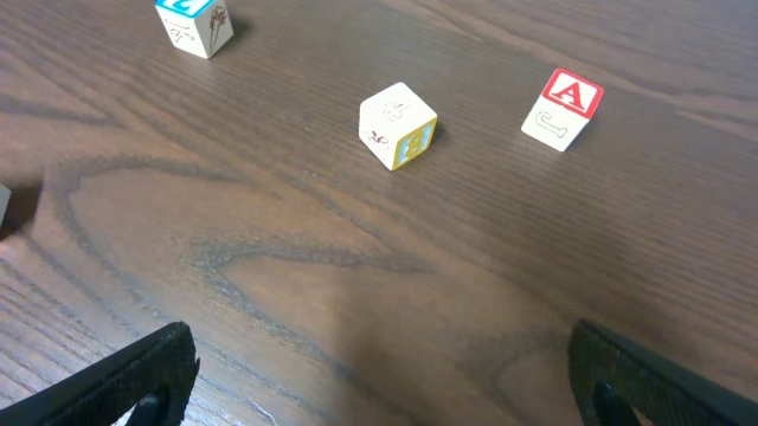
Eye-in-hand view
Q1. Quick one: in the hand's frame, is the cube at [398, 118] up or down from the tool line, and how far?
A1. 31 millimetres up

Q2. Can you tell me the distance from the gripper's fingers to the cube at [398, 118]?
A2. 136 millimetres

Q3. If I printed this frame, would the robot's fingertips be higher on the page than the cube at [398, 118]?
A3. no

